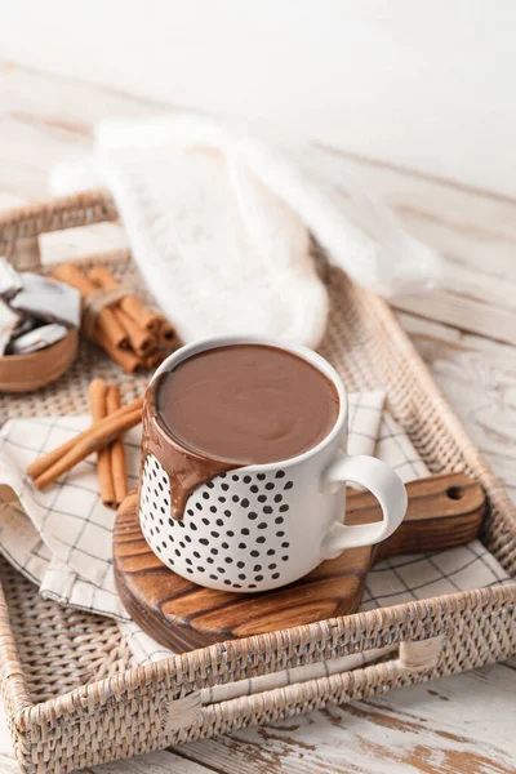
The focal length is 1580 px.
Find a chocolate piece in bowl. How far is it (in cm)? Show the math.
Pixel: (48, 299)
Edge pixels: (21, 289), (80, 312)
Span in pixels = √((80 - 21)² + (312 - 289)²) = 63 px
True span ≈ 3.4 cm
Depth = focal length · true span / span in pixels = 1580 · 3.4 / 63 = 85.3 cm
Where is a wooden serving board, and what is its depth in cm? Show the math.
Pixel: (302, 597)
Edge pixels: (129, 613), (483, 515)
Span in pixels = √((483 - 129)² + (613 - 515)²) = 367 px
True span ≈ 16.7 cm
Depth = focal length · true span / span in pixels = 1580 · 16.7 / 367 = 71.9 cm
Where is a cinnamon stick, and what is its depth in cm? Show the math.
Pixel: (105, 453)
Edge pixels: (97, 379), (109, 506)
Span in pixels = √((109 - 97)² + (506 - 379)²) = 128 px
True span ≈ 6.7 cm
Depth = focal length · true span / span in pixels = 1580 · 6.7 / 128 = 82.7 cm
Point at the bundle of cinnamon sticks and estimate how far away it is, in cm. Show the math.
Pixel: (119, 319)
Edge pixels: (63, 263), (160, 361)
Span in pixels = √((160 - 63)² + (361 - 263)²) = 138 px
True span ≈ 7.7 cm
Depth = focal length · true span / span in pixels = 1580 · 7.7 / 138 = 88.2 cm
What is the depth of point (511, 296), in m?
1.001
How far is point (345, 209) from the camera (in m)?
0.924
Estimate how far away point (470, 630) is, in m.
0.721
